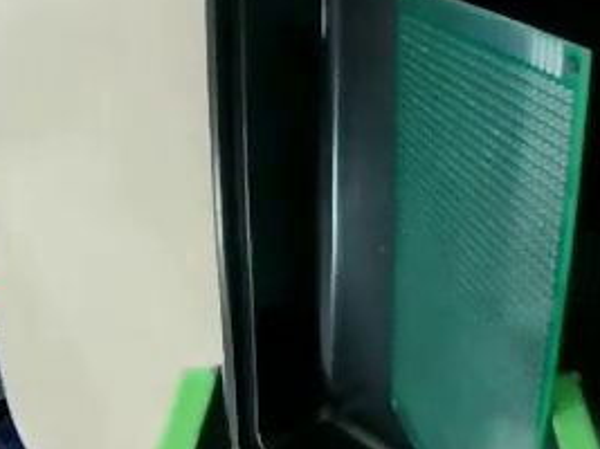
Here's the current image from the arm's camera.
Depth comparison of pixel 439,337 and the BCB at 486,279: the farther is pixel 439,337.
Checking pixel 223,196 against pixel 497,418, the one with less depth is pixel 497,418.
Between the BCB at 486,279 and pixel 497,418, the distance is 31 millimetres.
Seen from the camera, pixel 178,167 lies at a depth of 280 millimetres.
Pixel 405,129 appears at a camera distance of 188 millimetres.
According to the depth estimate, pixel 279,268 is 221 millimetres from the camera.
